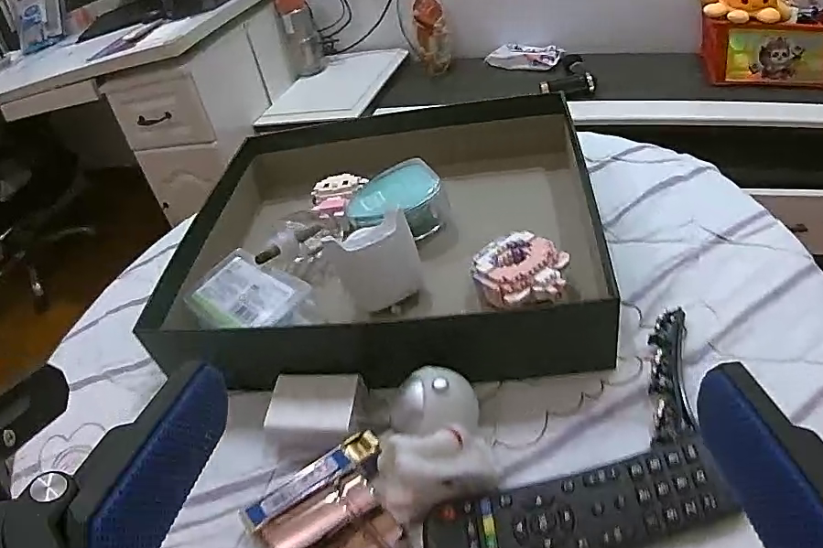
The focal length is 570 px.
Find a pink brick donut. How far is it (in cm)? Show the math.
Position in the image: (515, 268)
Endpoints: (472, 276), (570, 261)
Span in the image = √((570 − 472)² + (276 − 261)²) = 99 px
Real span ≈ 5.9 cm
Depth = focal length × real span / span in the image = 570 × 5.9 / 99 = 34.0 cm
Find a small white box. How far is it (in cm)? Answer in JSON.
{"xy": [314, 405], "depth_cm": 28.2}
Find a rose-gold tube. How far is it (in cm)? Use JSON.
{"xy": [310, 528], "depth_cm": 20.5}
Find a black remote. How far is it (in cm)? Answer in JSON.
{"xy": [579, 520], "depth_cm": 21.4}
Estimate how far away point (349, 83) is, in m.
1.42
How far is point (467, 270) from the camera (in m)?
0.38
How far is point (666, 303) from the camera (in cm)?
32.1
